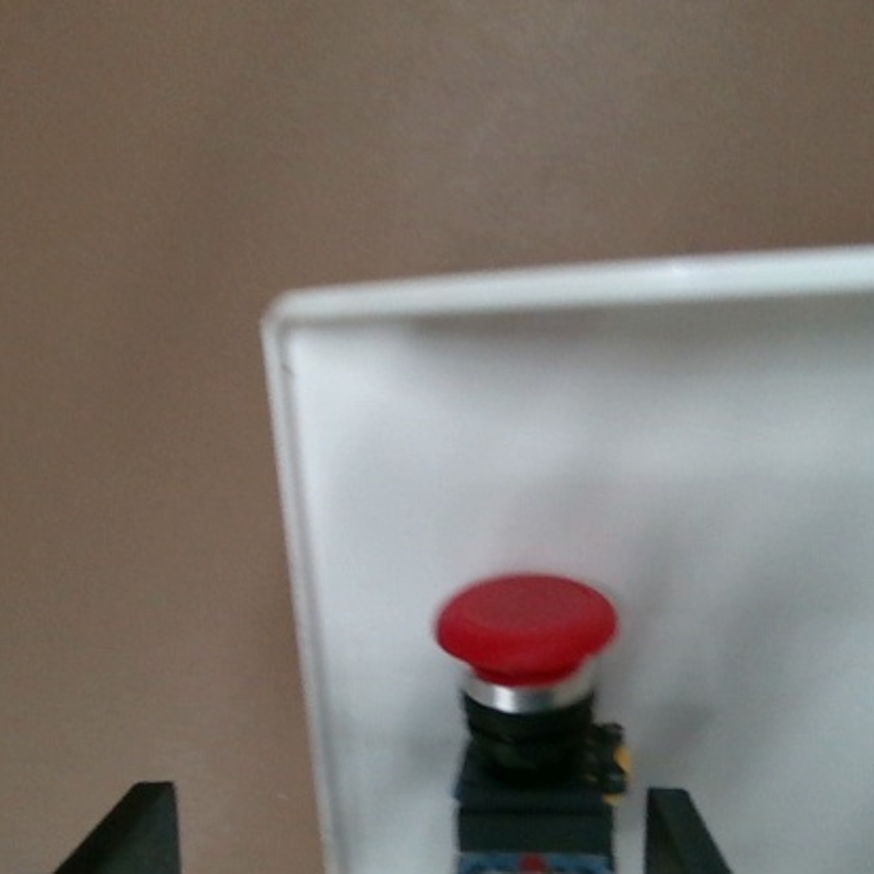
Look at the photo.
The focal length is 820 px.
**Question:** How far do I shift left or right to line up with the red button at (527,732), in centimeters? Leave out the unit. Positive means left.
**Answer:** -2.3

**Question:** Forward gap along the tool axis between gripper tips and the red button at (527,732), in centimeters? Leave out the unit.
**Answer:** 2.1

**Question:** In the end effector's frame, where vertically is the red button at (527,732) compared with the gripper's line of pointing, in centimeters? Leave out the unit. Use signs: + is down.
**Answer:** -0.8

